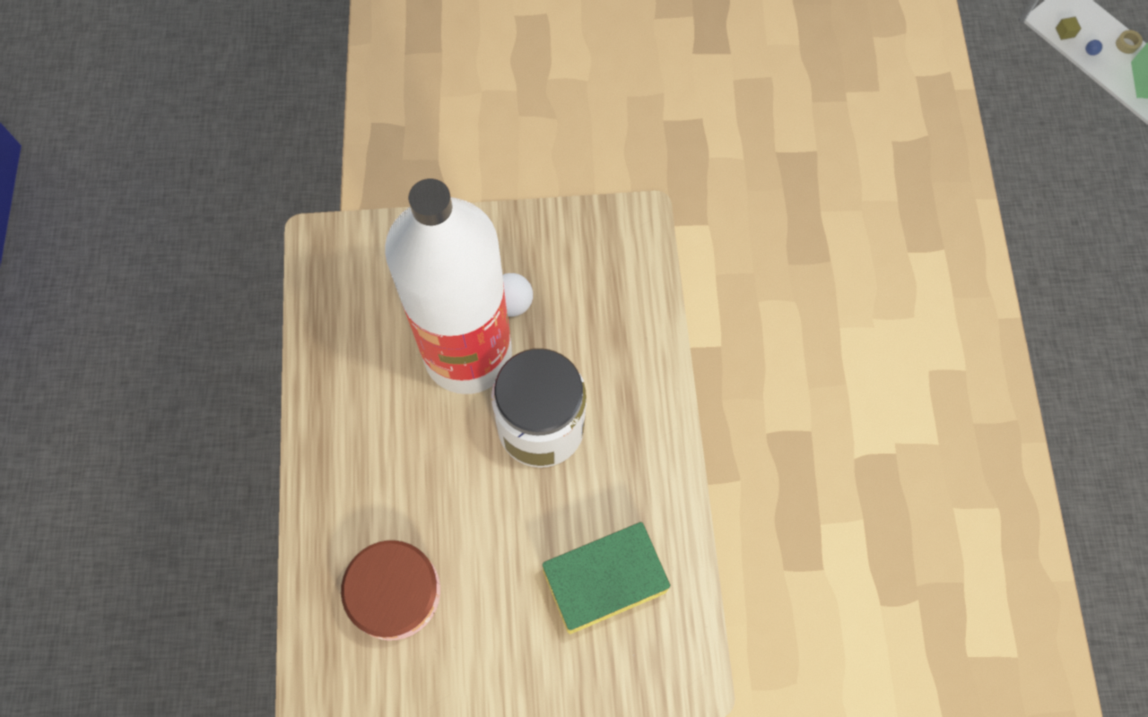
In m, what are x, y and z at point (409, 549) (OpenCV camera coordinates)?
(-0.147, 0.171, 0.917)

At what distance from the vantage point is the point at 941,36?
1160 mm

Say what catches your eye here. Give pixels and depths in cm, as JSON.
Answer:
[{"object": "ball", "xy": [517, 294], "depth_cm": 99.9}, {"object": "can", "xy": [390, 590], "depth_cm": 90.5}]

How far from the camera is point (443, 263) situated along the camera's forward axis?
30.15 inches

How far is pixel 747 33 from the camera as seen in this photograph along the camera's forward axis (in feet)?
3.80

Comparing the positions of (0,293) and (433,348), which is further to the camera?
(0,293)

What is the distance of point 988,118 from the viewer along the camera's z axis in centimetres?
215.6

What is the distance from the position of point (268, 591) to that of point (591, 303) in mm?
1051

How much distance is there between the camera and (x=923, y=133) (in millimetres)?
1115

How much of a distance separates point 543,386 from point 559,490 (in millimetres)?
132

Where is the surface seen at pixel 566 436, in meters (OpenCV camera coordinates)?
(-0.007, 0.068, 0.902)

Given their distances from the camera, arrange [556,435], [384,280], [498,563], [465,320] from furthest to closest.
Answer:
[384,280]
[498,563]
[556,435]
[465,320]

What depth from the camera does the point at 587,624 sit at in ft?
2.97

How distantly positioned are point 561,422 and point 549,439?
0.02 meters

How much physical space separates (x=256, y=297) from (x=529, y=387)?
1.26 meters

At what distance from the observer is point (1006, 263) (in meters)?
1.06

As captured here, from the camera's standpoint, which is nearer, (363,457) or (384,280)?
(363,457)

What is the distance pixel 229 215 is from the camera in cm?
205.9
